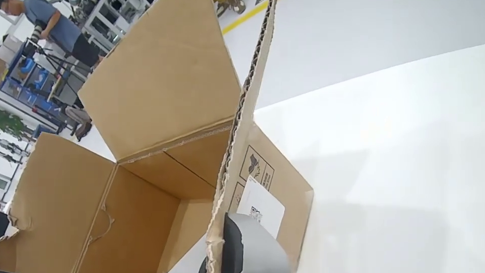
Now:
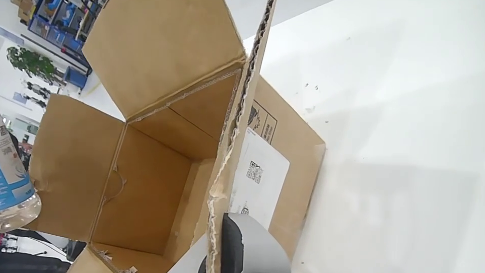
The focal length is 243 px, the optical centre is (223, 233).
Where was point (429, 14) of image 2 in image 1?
[337, 126]
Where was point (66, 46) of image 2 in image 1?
[37, 106]
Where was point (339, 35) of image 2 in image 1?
[271, 136]
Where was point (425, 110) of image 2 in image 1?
[338, 207]
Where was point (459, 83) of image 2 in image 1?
[361, 186]
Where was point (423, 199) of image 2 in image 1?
out of view
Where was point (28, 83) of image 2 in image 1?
out of view
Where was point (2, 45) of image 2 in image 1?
out of view
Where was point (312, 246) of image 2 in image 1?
out of view
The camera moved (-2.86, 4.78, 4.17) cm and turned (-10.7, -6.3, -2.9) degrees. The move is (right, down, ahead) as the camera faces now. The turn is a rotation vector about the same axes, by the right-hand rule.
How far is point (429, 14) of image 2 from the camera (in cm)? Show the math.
Same point in image 1: (337, 126)
Lens distortion: too large to triangulate
Estimated depth ≈ 23.9 cm
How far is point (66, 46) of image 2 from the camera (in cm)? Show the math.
Same point in image 1: (37, 106)
Lens distortion: too large to triangulate
Estimated depth ≈ 415.4 cm
